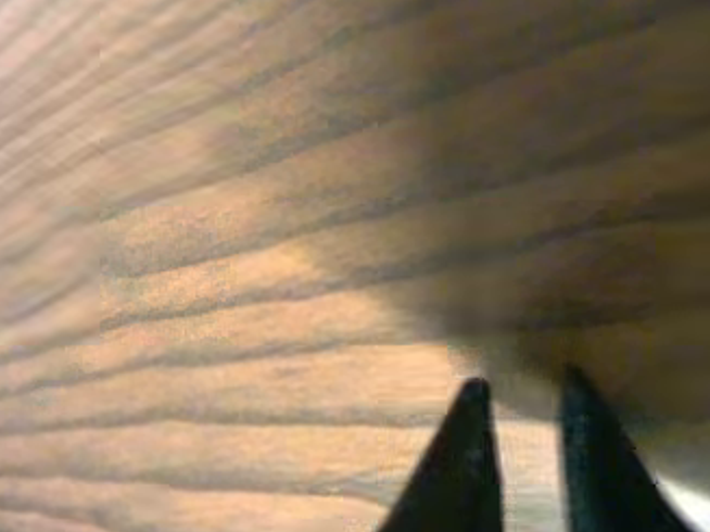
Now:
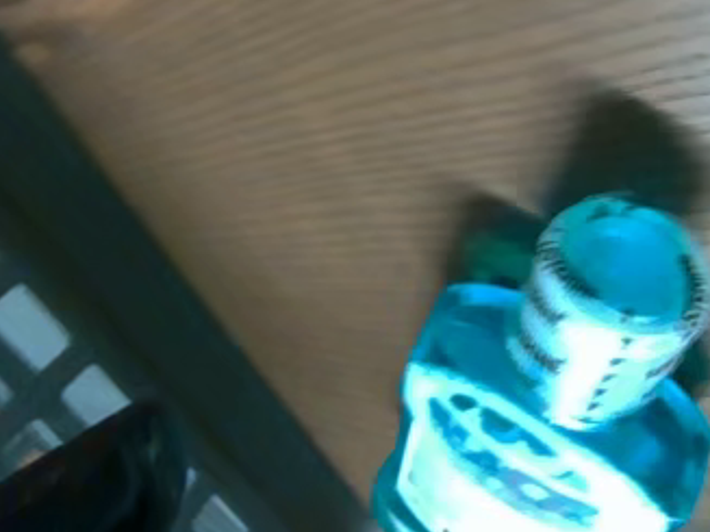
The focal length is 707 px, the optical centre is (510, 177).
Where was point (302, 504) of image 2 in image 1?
out of view
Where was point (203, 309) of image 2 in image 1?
out of view
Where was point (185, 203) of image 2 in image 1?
out of view
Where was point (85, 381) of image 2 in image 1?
out of view
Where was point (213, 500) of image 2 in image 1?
out of view
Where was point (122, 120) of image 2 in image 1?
out of view
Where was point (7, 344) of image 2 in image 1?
out of view
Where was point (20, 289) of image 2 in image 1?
out of view
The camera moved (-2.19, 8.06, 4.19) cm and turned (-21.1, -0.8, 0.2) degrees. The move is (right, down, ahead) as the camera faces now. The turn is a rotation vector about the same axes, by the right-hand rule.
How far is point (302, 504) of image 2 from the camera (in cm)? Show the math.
Same point in image 1: out of view, so can't triangulate
Depth ≈ 29.6 cm
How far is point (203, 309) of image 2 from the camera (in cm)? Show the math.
Same point in image 1: out of view, so can't triangulate
Depth ≈ 26.4 cm
